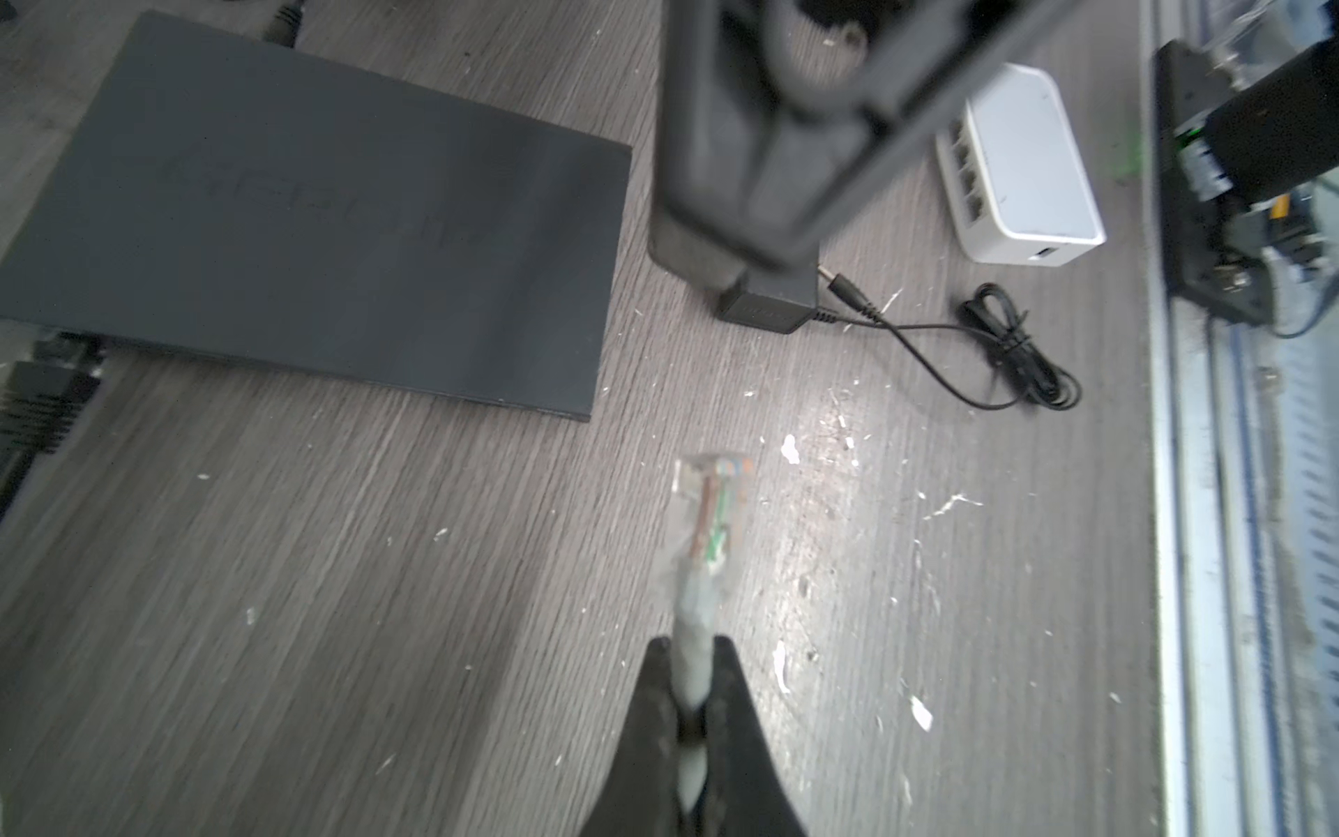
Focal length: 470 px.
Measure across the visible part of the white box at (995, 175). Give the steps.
Real span: about 8.0 cm
Edges: (946, 191), (1078, 150)
Span in the image = sqrt((1078 - 946)^2 + (191 - 150)^2) = 138 px
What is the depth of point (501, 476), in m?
0.165
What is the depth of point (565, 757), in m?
0.149
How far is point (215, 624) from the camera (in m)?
0.136
